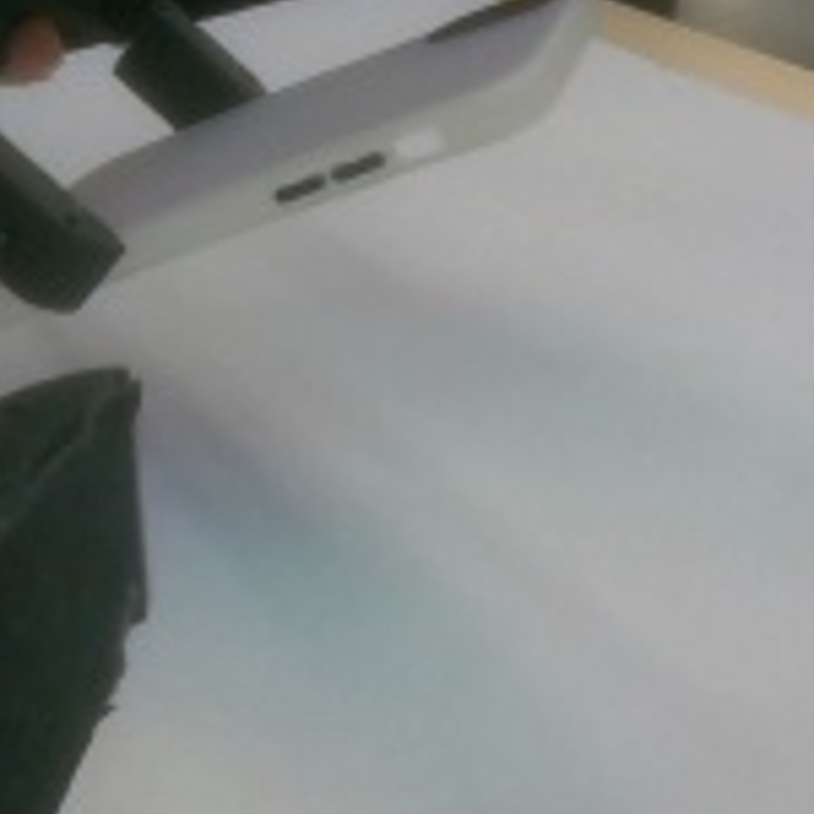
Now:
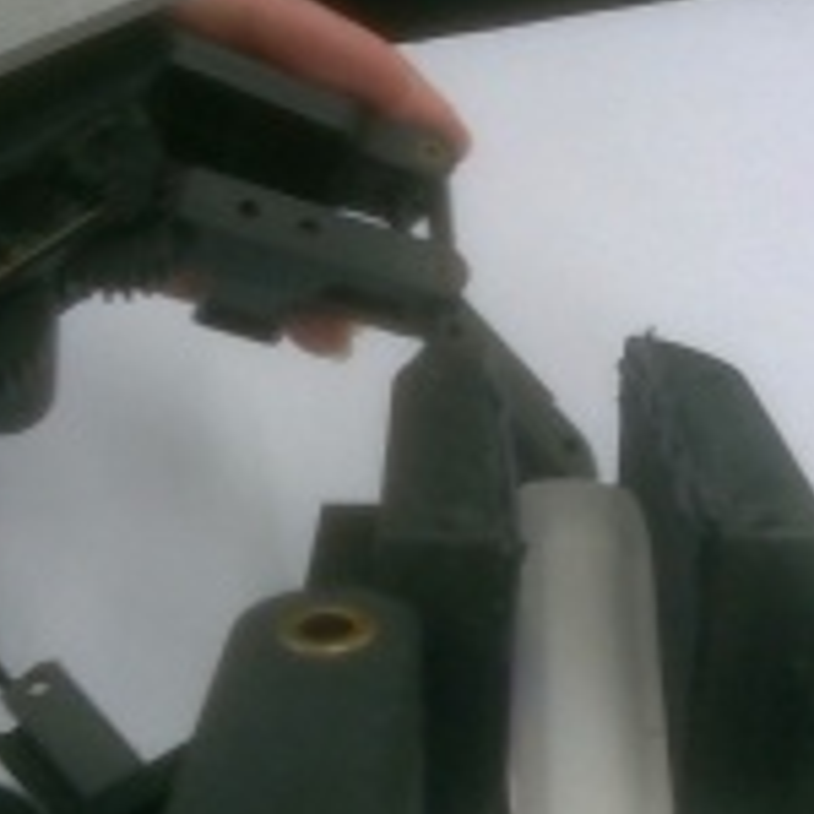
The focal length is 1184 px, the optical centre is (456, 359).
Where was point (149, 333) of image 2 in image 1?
out of view
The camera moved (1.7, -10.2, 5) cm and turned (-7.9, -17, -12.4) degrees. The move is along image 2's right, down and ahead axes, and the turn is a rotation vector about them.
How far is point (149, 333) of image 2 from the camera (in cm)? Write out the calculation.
In image 1: out of view, so can't triangulate
Estimated depth ≈ 38.2 cm
